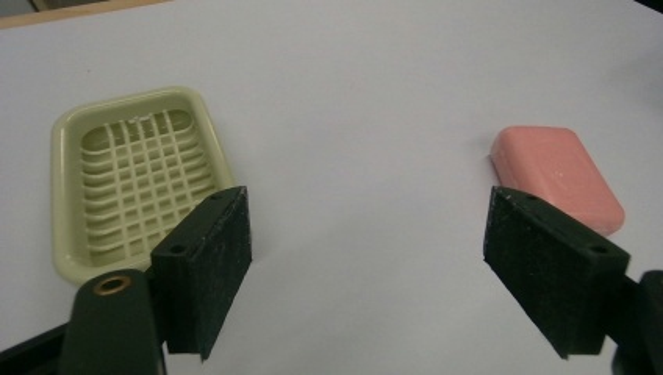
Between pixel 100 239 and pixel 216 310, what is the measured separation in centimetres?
12.9

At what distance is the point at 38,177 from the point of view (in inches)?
8.17

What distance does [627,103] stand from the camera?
0.294 meters

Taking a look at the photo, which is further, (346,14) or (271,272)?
(346,14)

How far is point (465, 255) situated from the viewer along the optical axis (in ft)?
0.642

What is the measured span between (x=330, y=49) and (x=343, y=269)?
21.5 centimetres

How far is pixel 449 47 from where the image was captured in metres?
0.330

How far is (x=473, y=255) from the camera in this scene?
0.643 feet

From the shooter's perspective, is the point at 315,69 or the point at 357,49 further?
the point at 357,49

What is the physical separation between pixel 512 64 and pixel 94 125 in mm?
346

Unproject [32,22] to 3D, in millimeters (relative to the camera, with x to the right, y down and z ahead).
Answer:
(-269, -149, 305)

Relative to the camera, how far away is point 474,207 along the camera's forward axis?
0.217 meters

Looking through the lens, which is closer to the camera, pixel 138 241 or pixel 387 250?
pixel 138 241

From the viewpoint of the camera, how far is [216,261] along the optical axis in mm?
75

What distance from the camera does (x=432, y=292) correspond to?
18.1 cm

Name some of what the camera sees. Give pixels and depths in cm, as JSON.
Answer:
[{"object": "dish", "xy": [133, 180], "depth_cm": 19.1}, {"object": "soap", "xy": [557, 177], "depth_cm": 20.1}]

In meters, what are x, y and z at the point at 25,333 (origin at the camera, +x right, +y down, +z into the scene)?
(-0.141, 0.068, 0.156)

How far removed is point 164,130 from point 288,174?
3.36 inches
